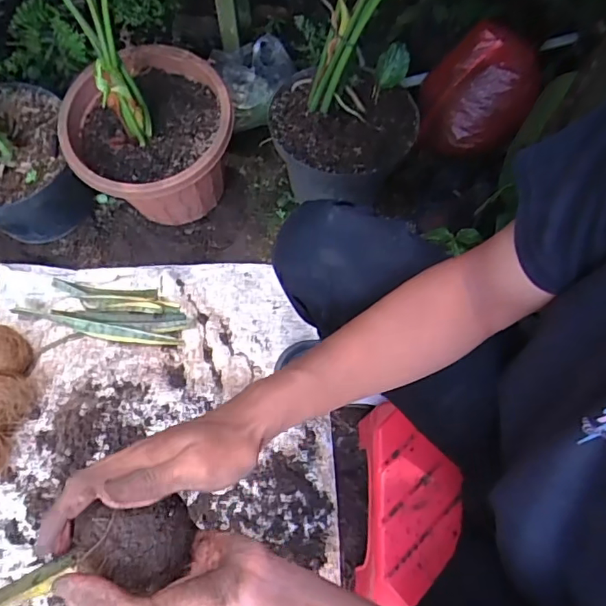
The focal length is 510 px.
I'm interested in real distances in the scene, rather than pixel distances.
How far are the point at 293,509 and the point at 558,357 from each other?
59.9cm

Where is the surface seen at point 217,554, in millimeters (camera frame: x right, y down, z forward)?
(-59, 174, 350)

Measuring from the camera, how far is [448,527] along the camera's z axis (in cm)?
67.6

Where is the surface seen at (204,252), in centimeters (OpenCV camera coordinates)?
(-20.1, -10.3, 104.1)

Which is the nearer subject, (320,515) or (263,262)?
(320,515)

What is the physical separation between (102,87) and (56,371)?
50.2 cm

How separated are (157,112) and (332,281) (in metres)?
0.641

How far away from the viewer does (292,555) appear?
0.807m

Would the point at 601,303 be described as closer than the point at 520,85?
Yes

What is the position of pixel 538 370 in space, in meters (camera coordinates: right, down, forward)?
(0.185, 0.053, 0.398)

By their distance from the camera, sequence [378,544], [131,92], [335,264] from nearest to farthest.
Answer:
[335,264] < [378,544] < [131,92]

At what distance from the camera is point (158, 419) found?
2.916 ft

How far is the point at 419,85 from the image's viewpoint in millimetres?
1146

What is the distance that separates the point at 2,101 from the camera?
948 mm

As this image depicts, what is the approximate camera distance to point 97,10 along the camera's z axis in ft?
2.385

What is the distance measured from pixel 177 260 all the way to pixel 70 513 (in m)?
0.765

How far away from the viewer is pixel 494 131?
3.325 feet

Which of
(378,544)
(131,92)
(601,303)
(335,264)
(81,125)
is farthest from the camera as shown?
(81,125)

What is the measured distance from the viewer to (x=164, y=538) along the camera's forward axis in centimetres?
32.7

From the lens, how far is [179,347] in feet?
3.087

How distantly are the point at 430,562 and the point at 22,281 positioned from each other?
0.858 metres

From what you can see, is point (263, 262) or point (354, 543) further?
point (263, 262)

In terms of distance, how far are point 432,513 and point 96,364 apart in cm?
62.8
